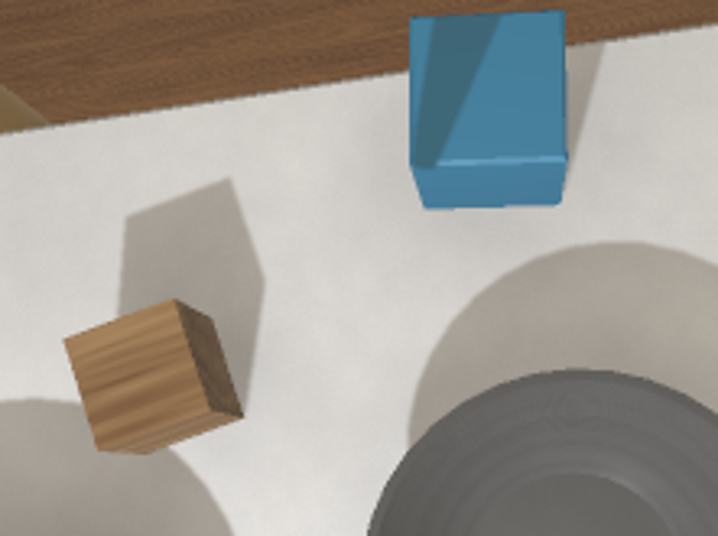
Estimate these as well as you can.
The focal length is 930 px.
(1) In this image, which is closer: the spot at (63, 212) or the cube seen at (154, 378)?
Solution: The cube seen at (154, 378).
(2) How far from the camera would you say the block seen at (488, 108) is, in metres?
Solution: 0.26 metres.
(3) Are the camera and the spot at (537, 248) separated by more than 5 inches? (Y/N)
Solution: Y.
